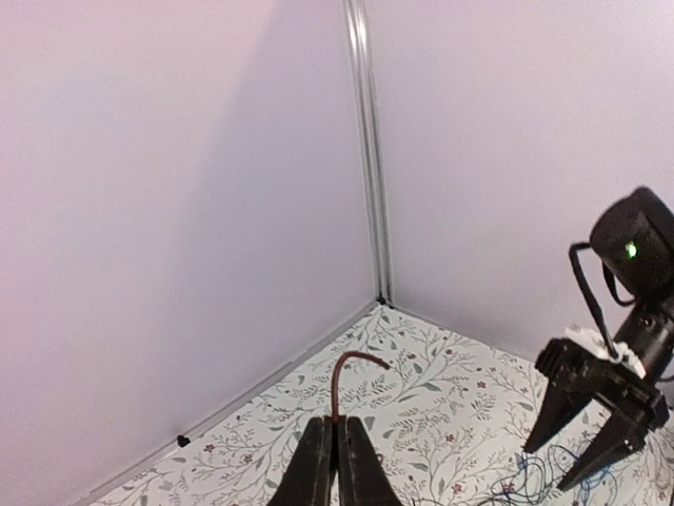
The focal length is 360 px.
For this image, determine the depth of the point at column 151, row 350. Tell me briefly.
Somewhere near 49.1 cm.
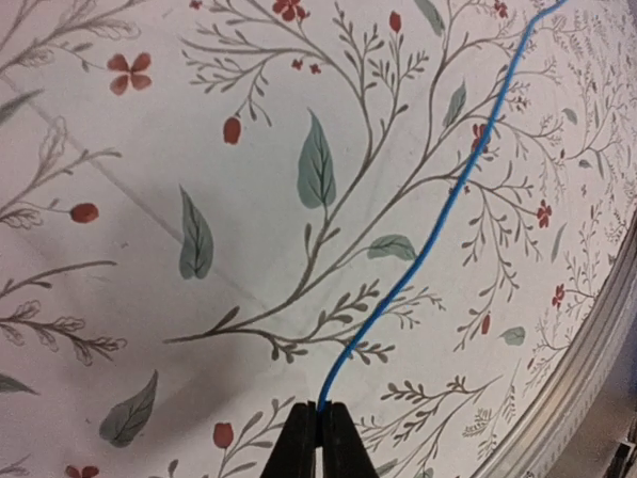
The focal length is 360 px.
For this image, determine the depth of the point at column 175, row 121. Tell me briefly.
Somewhere near 9.6 cm.
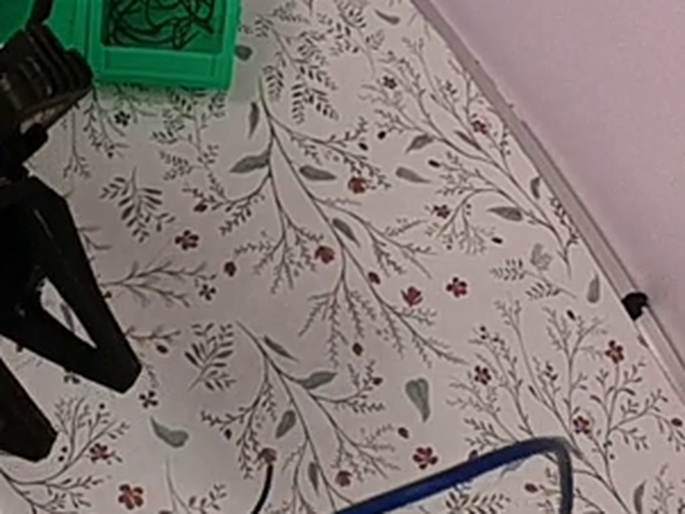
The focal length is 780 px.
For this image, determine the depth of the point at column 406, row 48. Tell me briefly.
Somewhere near 73.7 cm.
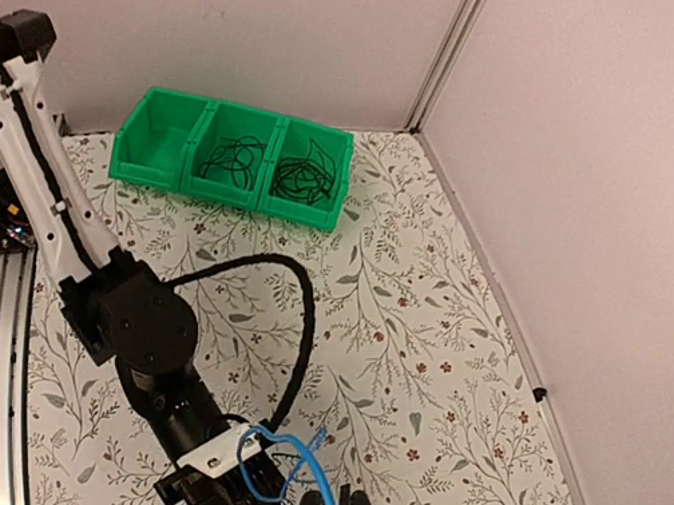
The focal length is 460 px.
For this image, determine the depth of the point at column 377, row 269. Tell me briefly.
Somewhere near 69.7 cm.
